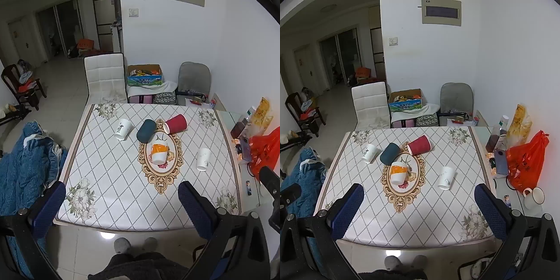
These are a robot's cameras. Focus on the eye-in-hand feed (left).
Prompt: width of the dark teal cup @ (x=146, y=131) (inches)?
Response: 2.8 inches

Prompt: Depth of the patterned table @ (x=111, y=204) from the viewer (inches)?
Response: 19.7 inches

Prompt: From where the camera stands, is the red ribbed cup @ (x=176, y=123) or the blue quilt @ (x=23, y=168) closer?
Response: the red ribbed cup

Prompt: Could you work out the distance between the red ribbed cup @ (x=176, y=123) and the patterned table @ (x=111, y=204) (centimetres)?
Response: 47.8 centimetres

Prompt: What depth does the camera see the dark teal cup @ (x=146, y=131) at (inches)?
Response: 25.1 inches

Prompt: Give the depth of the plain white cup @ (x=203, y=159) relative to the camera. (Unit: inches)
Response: 20.6 inches

